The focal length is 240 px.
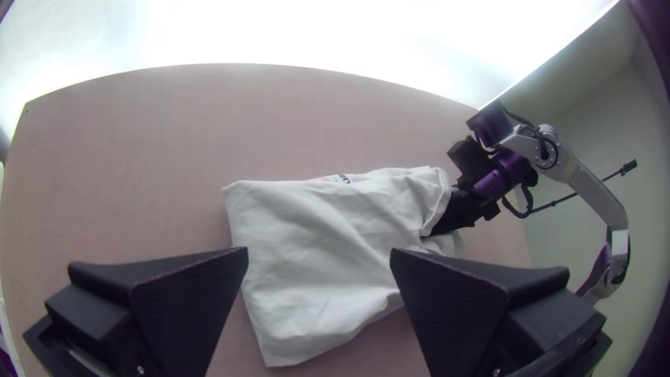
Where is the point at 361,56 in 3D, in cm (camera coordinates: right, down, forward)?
(10.7, -33.6, 51.7)

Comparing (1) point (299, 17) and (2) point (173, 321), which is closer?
(2) point (173, 321)

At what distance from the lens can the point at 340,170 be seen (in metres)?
0.342

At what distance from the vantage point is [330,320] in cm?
18.7

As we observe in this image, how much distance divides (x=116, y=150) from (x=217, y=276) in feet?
0.930

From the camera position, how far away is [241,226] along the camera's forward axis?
8.17 inches

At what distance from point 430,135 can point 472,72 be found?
44.0cm

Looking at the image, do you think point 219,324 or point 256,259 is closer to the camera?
point 219,324

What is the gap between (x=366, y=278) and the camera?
0.217 metres

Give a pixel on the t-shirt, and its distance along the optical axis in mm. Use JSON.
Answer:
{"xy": [315, 244], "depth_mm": 213}

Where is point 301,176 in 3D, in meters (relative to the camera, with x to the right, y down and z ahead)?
(-0.022, -0.022, 0.316)

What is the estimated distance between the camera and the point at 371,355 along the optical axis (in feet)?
0.857

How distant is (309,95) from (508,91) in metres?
0.990

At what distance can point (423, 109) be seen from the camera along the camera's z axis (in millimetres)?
488

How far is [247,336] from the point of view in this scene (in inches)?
8.73

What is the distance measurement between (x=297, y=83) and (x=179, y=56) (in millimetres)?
270

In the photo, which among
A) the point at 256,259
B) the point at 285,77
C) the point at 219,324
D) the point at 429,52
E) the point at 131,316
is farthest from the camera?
the point at 429,52

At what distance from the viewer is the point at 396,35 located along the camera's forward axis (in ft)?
1.520
